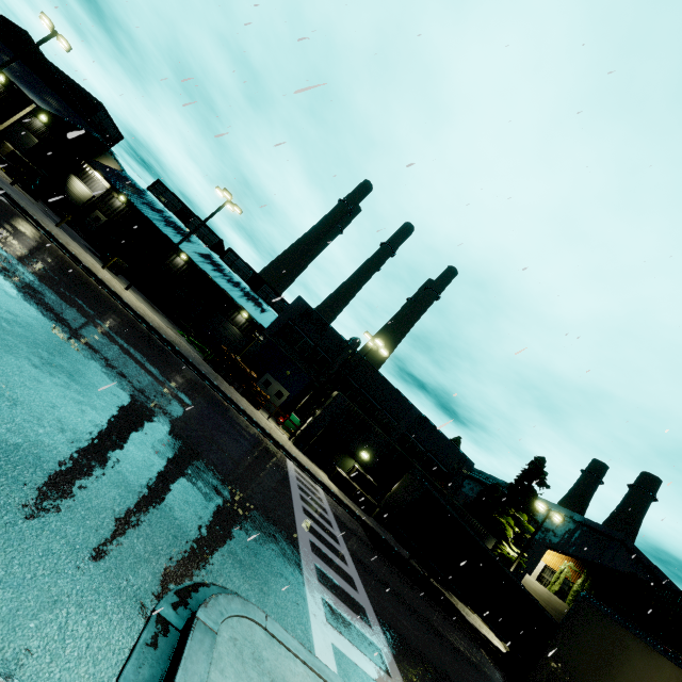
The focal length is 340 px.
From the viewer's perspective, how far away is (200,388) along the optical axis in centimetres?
1689

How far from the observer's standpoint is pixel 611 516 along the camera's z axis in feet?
153

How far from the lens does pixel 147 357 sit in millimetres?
13664

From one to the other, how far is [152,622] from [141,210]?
37687mm

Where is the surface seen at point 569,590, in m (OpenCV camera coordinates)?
(16.01, 17.51, 23.89)

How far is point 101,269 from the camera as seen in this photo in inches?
908

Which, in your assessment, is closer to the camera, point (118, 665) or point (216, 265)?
point (118, 665)

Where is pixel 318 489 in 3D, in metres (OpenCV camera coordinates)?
(-1.26, 8.20, 18.81)

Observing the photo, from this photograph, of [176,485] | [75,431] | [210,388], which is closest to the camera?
[75,431]

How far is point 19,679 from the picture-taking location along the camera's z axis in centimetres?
249

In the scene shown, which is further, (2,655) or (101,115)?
(101,115)

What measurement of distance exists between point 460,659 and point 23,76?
49988 mm

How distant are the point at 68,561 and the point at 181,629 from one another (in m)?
1.45

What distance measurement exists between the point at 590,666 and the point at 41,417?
12.3 meters

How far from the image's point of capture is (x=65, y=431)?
541cm

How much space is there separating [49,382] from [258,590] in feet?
17.5

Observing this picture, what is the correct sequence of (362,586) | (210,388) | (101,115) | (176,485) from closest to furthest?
(176,485), (362,586), (210,388), (101,115)

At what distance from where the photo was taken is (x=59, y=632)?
295 cm

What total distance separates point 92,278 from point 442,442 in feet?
106

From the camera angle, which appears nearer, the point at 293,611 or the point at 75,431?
the point at 75,431

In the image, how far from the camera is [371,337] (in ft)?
85.9

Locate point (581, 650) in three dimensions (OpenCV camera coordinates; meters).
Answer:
(5.70, 7.35, 8.09)

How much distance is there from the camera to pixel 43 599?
3.07 meters
